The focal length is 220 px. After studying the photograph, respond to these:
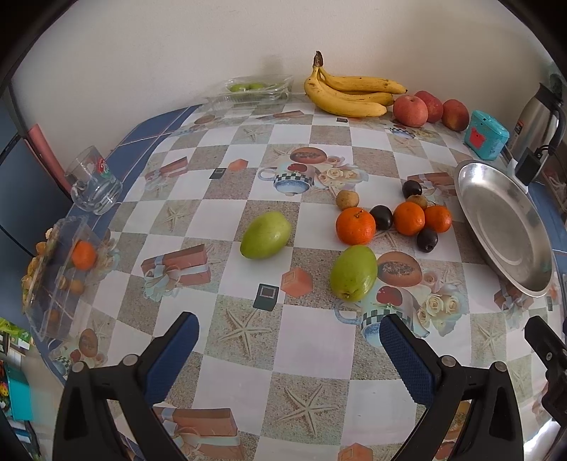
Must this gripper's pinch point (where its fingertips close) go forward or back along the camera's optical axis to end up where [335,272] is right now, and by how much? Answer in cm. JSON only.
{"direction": "forward", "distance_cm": 4.4}

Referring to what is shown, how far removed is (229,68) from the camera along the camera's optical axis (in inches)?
15.77

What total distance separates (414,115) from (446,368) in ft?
1.399

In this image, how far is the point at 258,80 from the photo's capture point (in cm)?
41.6

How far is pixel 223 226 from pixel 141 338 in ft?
0.533

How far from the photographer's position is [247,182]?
281 mm

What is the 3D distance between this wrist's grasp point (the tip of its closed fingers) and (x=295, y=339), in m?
0.064

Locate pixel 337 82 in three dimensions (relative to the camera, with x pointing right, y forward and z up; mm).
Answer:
(103, 343, 343)

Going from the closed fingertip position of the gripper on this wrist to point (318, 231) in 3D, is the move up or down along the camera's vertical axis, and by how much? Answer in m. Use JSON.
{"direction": "up", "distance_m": 0.054}

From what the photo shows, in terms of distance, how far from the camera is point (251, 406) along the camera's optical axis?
0.149 metres

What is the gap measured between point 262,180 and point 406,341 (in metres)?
0.254

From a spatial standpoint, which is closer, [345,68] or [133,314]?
[133,314]

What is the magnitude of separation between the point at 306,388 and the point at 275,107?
492 millimetres

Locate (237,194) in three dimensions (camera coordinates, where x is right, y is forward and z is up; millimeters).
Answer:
(-65, 273, 72)

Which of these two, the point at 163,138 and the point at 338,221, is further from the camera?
the point at 163,138

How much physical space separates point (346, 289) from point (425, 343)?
9.3 cm

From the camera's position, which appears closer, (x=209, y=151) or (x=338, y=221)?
(x=338, y=221)

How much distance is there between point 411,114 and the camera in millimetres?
303

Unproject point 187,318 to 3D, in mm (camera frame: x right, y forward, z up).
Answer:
(-49, 96, -34)

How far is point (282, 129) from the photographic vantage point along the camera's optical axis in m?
0.340

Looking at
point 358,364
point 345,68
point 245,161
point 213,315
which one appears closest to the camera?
point 358,364

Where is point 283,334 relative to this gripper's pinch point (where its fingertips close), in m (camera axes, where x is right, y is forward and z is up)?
(-0.003, 0.050, -0.040)

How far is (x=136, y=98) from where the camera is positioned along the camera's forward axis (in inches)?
17.98

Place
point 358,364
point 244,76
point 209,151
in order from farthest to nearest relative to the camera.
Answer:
point 244,76, point 209,151, point 358,364

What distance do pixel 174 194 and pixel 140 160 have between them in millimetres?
205

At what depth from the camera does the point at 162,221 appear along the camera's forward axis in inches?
10.39

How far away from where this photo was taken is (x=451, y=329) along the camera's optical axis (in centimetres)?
16.1
